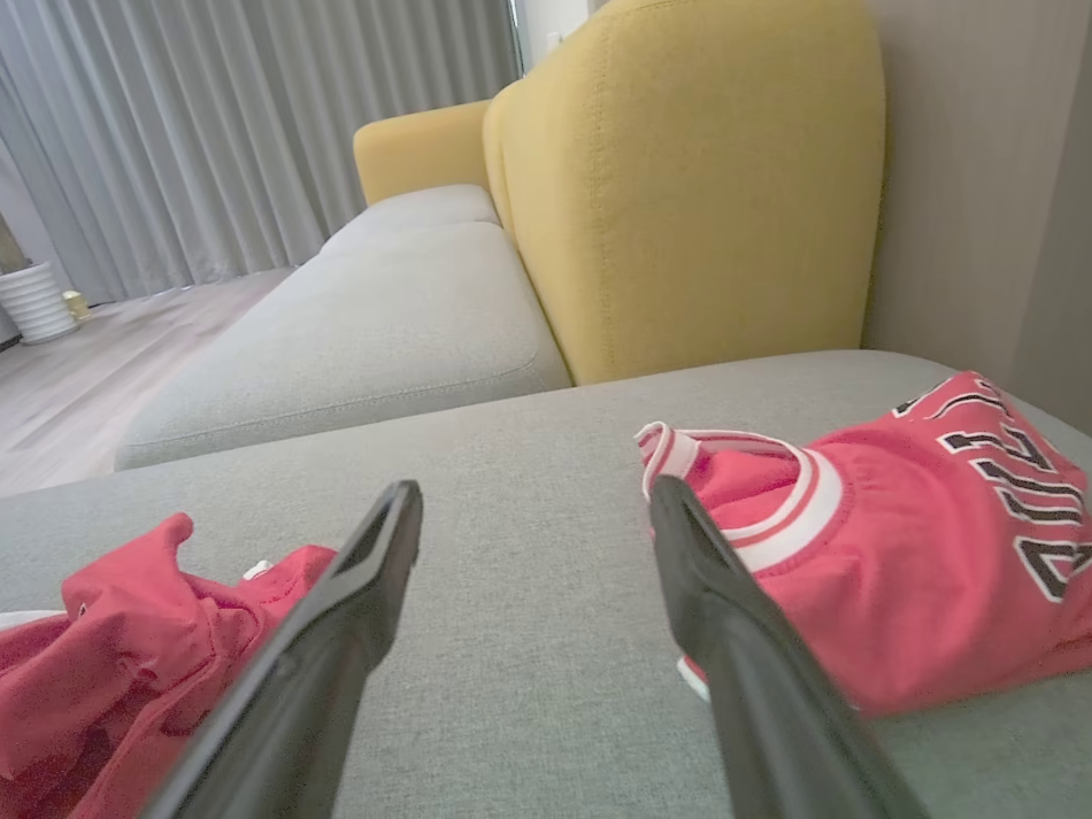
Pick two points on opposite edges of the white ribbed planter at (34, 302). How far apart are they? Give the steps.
True size: about 27.7 cm
Edges: (8, 314), (59, 291)
Apparent size = sqrt((59 - 8)^2 + (314 - 291)^2) = 56 px
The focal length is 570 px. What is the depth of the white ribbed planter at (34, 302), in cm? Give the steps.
Distance = focal length * true size / apparent size = 570 * 27.7 / 56 = 281.9 cm
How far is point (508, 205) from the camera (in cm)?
157.6
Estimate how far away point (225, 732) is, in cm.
6.1
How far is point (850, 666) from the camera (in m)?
0.184
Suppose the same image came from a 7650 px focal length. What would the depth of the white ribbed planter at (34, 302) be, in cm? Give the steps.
Distance = focal length * true size / apparent size = 7650 * 27.7 / 56 = 3784.0 cm
